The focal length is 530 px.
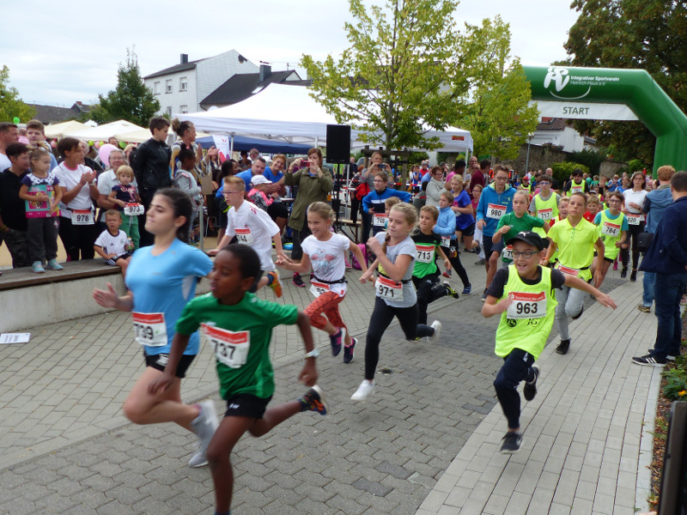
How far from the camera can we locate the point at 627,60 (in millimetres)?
29906

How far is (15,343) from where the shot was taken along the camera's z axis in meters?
6.15

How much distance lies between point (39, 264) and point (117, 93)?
37.1m

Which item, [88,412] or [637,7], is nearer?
[88,412]

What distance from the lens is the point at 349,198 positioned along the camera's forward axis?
15.7 meters

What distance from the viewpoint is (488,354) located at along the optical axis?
6.38m

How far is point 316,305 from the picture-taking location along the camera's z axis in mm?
5266

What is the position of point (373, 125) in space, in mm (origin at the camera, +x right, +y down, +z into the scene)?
(800, -3559, 14312)

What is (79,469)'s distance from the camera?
3662mm

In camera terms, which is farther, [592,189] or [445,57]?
[592,189]

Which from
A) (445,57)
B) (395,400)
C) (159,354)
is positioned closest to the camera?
(159,354)

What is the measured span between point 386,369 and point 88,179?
4.96 meters

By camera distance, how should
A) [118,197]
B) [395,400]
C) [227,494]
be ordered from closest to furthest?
1. [227,494]
2. [395,400]
3. [118,197]

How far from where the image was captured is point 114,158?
26.0 ft

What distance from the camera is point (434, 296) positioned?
687cm

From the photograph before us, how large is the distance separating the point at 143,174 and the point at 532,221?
576cm

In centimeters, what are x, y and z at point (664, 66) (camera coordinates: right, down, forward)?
(1792, -1067, 2961)

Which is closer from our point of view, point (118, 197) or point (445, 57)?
point (118, 197)

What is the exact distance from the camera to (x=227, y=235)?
20.8 feet

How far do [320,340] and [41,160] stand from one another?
4.27 meters

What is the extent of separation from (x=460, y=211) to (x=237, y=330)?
27.1 ft

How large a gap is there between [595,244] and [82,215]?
721 cm

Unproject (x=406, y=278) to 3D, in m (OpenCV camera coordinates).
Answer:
(0.59, 0.20, 4.94)
